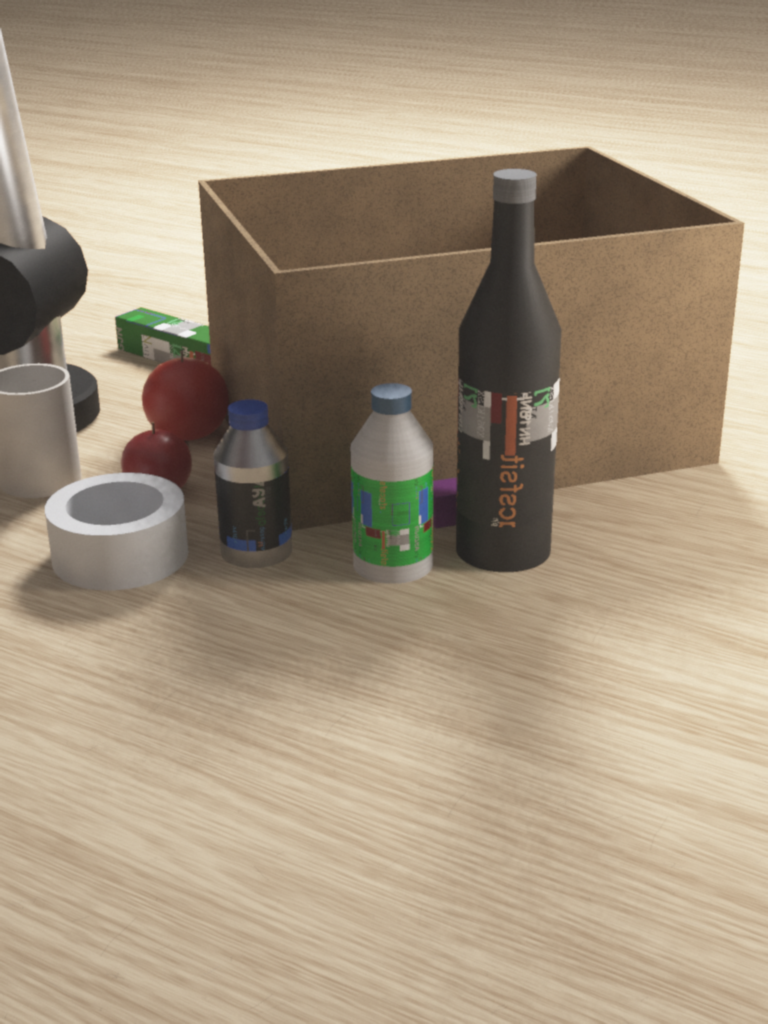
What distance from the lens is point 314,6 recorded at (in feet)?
12.90

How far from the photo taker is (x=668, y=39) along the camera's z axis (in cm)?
335.6

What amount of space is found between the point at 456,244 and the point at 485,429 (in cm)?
42.6

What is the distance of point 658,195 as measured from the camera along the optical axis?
128.5cm

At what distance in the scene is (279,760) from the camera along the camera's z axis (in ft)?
2.90

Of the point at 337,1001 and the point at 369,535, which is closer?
the point at 337,1001

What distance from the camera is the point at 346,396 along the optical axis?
1.12 metres

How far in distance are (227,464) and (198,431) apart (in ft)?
0.77

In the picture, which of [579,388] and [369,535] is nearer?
[369,535]

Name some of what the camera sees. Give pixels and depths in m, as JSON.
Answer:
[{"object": "mug", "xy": [37, 431], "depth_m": 1.191}]

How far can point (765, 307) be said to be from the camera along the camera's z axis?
1637 millimetres

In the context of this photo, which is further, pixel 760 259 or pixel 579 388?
pixel 760 259

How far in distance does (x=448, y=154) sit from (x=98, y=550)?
145.6 centimetres

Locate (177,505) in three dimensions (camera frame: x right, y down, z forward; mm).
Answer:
(-161, -5, 1096)

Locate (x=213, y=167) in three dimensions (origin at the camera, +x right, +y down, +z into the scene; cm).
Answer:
(-27.6, -55.8, 227.4)

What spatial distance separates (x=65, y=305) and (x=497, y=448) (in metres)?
0.49

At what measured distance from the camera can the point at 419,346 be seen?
1121mm

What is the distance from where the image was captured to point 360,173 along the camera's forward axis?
1351mm
